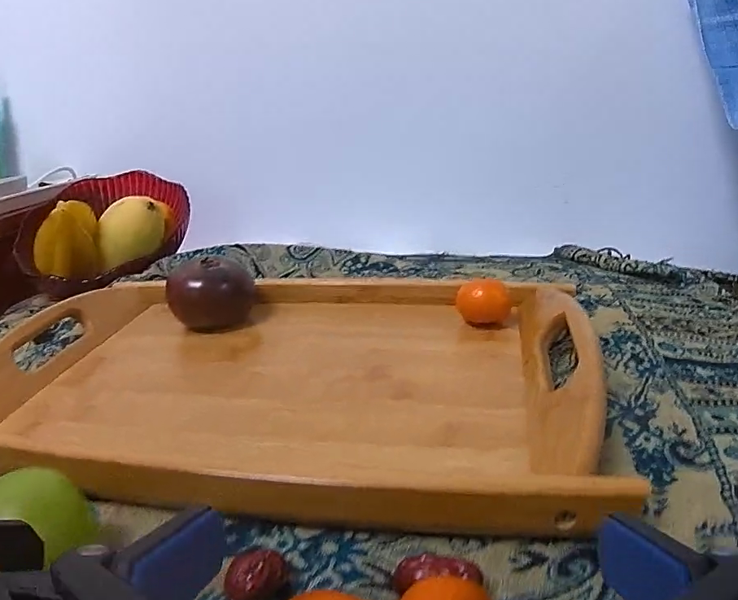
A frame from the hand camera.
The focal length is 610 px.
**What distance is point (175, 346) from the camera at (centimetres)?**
40.7 centimetres

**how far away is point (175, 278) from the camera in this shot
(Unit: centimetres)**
42.7 centimetres

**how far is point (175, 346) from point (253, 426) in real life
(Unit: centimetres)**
13.5 centimetres

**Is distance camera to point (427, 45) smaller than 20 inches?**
no

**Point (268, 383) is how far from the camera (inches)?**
13.6 inches

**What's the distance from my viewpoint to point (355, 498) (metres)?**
0.223 metres

